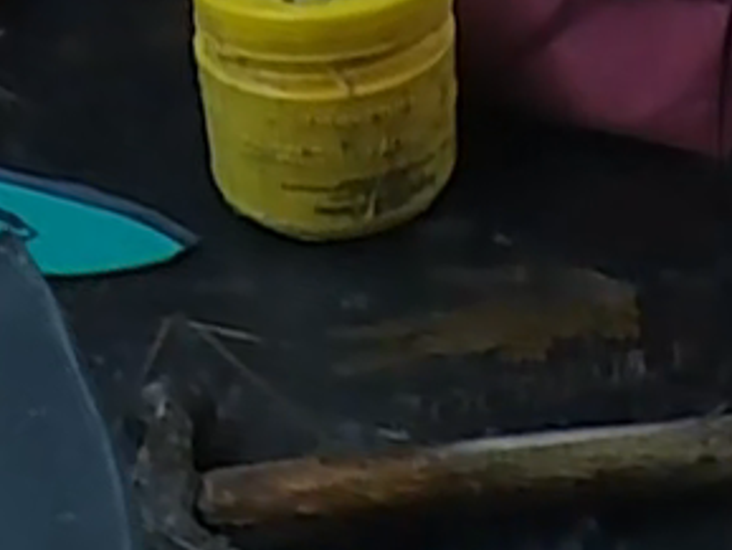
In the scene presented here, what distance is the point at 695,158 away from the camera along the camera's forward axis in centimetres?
58.5

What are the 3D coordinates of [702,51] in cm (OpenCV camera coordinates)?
(13.1, -8.7, 57.1)

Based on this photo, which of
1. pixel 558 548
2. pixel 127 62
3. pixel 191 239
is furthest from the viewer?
pixel 127 62

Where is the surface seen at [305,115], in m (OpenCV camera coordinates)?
(-0.021, -0.057, 0.523)

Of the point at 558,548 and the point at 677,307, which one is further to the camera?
the point at 677,307

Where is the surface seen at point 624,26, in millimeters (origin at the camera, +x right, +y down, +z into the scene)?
(102, -98, 581)

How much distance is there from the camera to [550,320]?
0.52 m

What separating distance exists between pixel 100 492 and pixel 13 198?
329 mm

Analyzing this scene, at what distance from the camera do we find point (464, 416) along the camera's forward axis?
19.16 inches

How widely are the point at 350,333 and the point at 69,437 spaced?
0.23 metres

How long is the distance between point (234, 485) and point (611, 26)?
0.26m

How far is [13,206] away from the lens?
1.941 feet

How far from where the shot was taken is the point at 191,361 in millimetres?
515

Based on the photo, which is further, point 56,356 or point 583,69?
point 583,69

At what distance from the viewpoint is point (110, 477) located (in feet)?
0.95

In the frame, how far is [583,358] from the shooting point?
0.50 meters

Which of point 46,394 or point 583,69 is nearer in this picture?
point 46,394

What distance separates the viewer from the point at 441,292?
0.54 m

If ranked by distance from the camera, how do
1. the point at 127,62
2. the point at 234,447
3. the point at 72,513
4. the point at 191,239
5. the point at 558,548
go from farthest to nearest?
1. the point at 127,62
2. the point at 191,239
3. the point at 234,447
4. the point at 558,548
5. the point at 72,513

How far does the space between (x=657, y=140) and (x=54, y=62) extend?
0.29 metres

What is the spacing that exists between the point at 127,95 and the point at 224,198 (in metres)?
0.11

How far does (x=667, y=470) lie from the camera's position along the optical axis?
0.43 meters

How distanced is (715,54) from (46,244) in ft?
0.88
